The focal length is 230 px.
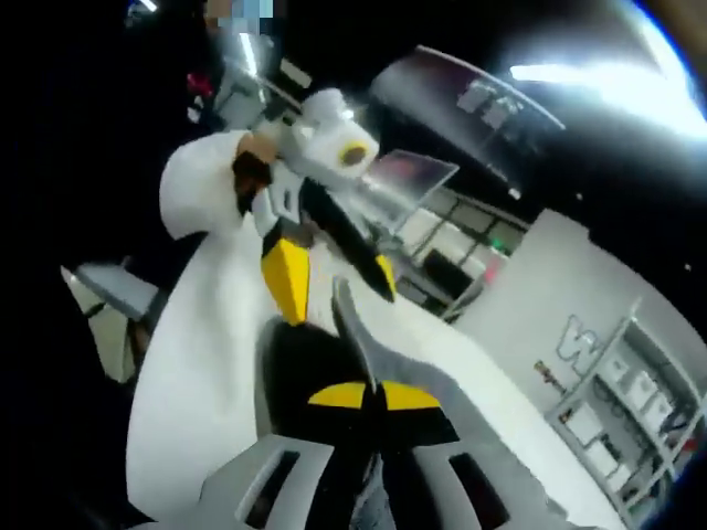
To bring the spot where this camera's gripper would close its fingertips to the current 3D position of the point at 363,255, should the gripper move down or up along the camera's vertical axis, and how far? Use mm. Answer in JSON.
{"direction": "up", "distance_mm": 75}

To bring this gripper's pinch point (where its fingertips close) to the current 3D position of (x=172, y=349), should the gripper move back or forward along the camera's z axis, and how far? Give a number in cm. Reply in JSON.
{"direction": "back", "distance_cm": 2.8}

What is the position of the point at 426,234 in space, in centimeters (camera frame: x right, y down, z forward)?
(119.8, -83.6, 466.4)

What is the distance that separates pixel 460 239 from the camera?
406.7 centimetres

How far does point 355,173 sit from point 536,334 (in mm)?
2806

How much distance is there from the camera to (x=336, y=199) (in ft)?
0.734

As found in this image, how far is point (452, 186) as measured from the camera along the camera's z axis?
4472 millimetres

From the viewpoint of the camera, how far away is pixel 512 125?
48.0 cm

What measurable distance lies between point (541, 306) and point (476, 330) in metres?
0.870

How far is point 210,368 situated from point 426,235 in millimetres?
4789

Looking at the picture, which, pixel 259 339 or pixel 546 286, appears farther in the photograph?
pixel 546 286

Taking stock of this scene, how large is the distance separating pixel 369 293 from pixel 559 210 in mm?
3216

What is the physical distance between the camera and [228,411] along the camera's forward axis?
9.9cm

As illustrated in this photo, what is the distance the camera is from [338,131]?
16.2 centimetres

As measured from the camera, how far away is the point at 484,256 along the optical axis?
358.9 centimetres

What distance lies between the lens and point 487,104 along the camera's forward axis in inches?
19.51

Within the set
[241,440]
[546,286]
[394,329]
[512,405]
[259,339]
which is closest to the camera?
[241,440]

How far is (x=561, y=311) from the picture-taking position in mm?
1972

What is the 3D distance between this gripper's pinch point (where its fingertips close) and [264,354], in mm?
98

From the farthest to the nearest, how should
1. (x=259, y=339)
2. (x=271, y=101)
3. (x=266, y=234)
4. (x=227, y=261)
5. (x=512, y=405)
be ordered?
(x=271, y=101) > (x=512, y=405) > (x=227, y=261) > (x=259, y=339) > (x=266, y=234)

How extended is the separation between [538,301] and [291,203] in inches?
114.54

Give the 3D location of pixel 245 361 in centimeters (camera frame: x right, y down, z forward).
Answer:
(-8.7, 6.1, 14.2)

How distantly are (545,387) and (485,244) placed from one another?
2562 millimetres

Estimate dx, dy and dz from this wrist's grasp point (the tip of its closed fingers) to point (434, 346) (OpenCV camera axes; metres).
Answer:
(0.138, 0.105, 0.373)

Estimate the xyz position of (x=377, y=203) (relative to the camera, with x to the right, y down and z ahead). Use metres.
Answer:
(0.024, -0.198, 0.625)

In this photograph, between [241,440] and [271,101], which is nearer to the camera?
[241,440]

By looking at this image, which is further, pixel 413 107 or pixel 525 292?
pixel 525 292
